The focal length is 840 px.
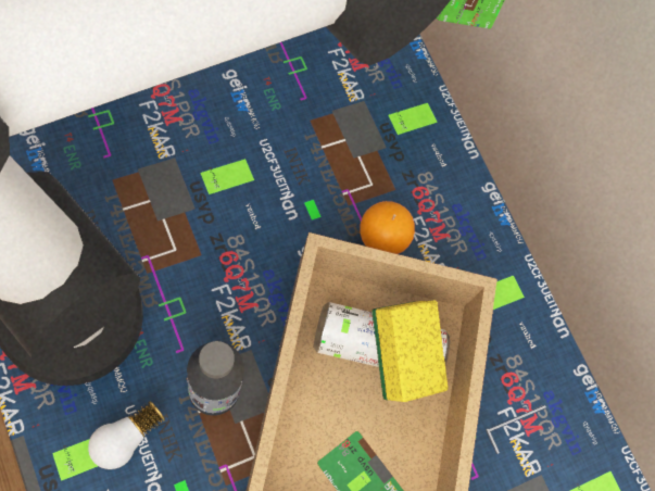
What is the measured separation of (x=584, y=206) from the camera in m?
1.17

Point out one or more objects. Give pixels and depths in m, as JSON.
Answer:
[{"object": "card", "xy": [363, 481], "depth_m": 0.845}, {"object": "bulb", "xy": [122, 438], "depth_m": 0.794}, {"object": "hex key", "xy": [509, 422], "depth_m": 0.888}, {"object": "sponge", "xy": [410, 350], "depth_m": 0.819}]

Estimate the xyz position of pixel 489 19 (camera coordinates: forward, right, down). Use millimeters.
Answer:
(916, 177, -247)

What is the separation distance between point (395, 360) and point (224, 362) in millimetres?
178

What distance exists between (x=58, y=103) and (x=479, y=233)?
0.62 meters

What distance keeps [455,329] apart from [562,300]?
0.46m

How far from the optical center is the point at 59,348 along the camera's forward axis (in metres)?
0.72

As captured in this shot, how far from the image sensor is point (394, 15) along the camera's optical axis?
0.56 meters

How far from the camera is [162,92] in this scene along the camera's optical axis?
0.97 metres

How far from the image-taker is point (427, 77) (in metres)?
1.03

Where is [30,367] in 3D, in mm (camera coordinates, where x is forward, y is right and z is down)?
(809, -282, 116)

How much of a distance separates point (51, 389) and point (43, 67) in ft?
1.63

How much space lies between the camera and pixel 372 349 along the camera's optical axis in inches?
33.33

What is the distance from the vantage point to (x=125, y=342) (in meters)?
0.83

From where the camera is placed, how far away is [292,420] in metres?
0.86
